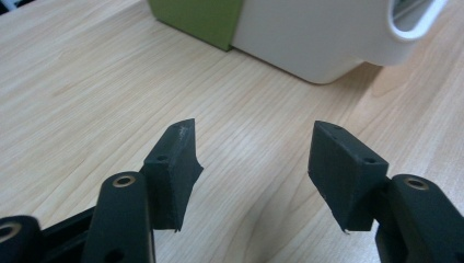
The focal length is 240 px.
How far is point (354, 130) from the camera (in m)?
0.158
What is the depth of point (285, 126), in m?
0.167
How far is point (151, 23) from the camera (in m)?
0.274
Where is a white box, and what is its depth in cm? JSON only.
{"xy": [323, 37], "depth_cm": 15.2}
